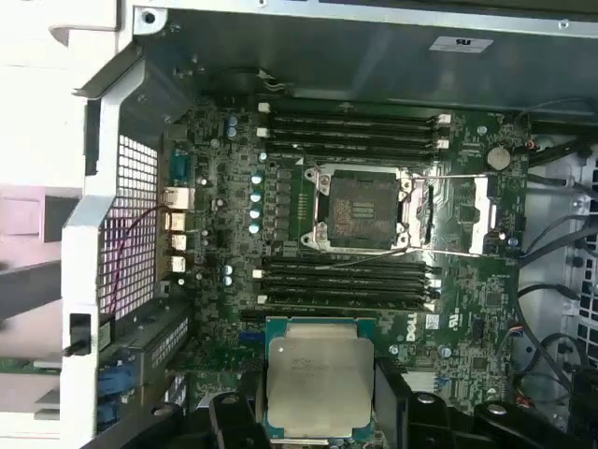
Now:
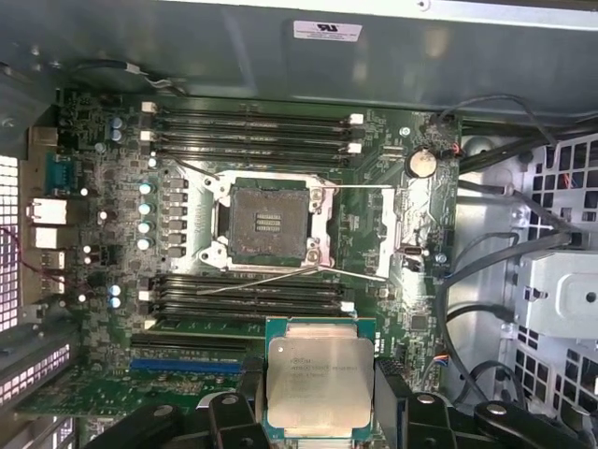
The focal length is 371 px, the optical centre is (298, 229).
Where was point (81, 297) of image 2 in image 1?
[198, 276]
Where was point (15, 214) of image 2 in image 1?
[154, 200]
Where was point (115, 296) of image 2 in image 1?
[227, 275]
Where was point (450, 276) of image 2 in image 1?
[524, 257]
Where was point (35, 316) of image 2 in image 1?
[164, 291]
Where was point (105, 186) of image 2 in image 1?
[217, 177]
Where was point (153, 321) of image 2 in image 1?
[265, 296]
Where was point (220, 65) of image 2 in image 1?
[343, 71]
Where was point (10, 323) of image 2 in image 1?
[149, 295]
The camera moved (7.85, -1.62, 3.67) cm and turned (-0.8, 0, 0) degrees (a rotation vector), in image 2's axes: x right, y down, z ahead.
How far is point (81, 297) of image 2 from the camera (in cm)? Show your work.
In image 1: (198, 276)
Lens distortion: small
Corrected for the turn = (198, 276) rotated by (0.8, 0, 0) degrees = (198, 271)
Disparity in x = 198 - 81 = 117 px
Pixels from centre = 198 - 298 = -100 px
Depth = (focal length * move right - pixels from centre * move ahead) / disparity = (371 * 7.85 - (-100) * 3.67) / 117 = (2912.35 - (-367)) / 117 = 3279.35 / 117 = 28.0 cm
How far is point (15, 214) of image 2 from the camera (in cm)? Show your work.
In image 1: (154, 200)
Lens distortion: small
Corrected for the turn = (154, 200) rotated by (0.8, 0, 0) degrees = (154, 195)
Disparity in x = 154 - 15 = 139 px
Pixels from centre = 154 - 298 = -144 px
Depth = (focal length * move right - pixels from centre * move ahead) / disparity = (371 * 7.85 - (-144) * 3.67) / 139 = (2912.35 - (-528.48)) / 139 = 3440.83 / 139 = 24.8 cm
